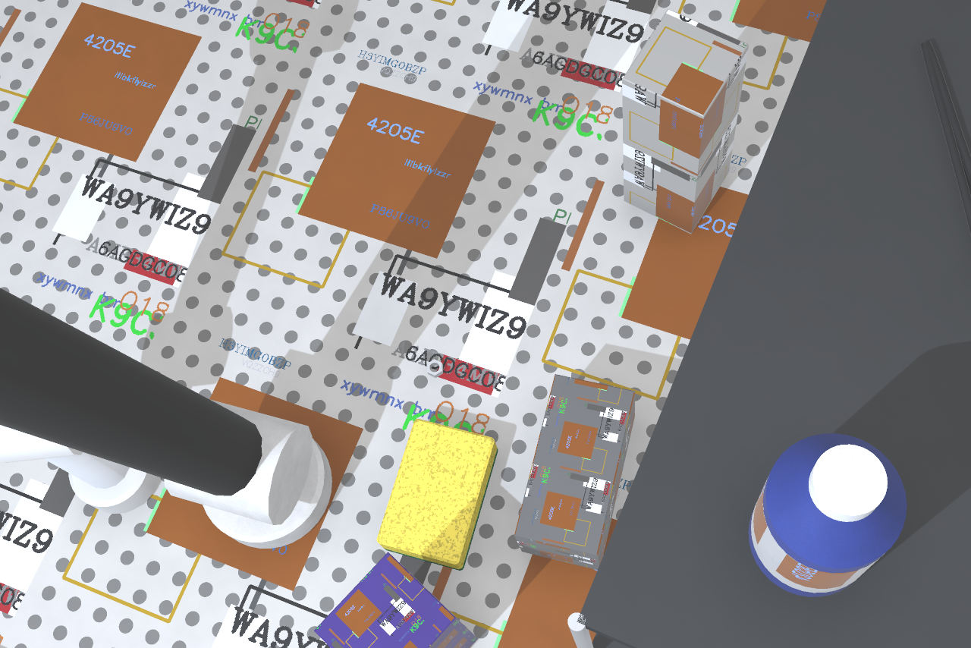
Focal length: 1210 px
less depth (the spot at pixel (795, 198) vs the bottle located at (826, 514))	bottle located at (826, 514)
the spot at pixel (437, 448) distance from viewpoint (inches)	38
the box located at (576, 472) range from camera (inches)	36
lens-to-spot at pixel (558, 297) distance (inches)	41
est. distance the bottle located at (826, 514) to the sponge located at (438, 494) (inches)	19
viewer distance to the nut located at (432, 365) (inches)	41
